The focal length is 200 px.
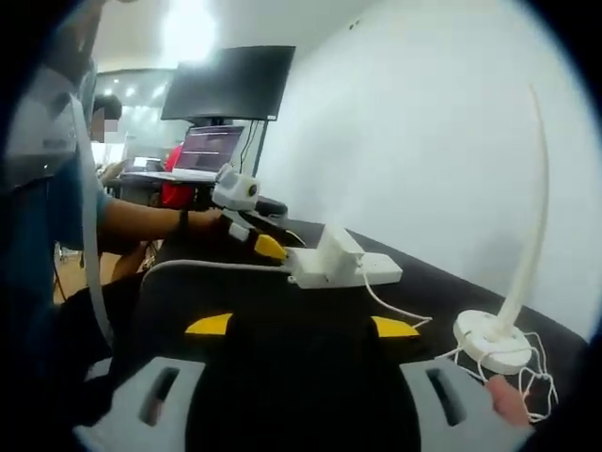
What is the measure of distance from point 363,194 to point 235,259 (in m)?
0.694

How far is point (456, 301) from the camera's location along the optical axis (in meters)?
0.263

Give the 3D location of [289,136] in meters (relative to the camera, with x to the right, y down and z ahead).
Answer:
(-0.117, -0.836, 1.681)

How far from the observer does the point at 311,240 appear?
521 millimetres

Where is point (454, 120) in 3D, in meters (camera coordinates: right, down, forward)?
(0.517, -0.365, 0.450)

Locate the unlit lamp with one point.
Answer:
[513,312]

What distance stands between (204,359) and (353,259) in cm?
18.6

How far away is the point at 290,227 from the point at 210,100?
630 millimetres

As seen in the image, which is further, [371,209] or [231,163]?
[371,209]

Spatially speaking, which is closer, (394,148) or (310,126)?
(394,148)

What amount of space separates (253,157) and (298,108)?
1.124 m

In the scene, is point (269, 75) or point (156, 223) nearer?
point (156, 223)

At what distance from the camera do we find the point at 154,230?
291mm

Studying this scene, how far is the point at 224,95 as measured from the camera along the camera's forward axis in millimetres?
631

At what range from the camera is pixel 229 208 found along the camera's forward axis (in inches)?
12.41

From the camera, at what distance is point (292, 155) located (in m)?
1.570

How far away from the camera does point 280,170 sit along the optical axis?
1.744 metres

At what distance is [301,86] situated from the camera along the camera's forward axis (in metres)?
1.583
